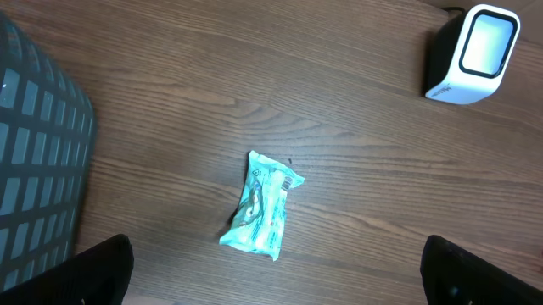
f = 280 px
the teal packet at x=253, y=236 L/R of the jaws: left
the teal packet at x=253, y=236 along-axis offset from fingertips (centimetres): 20
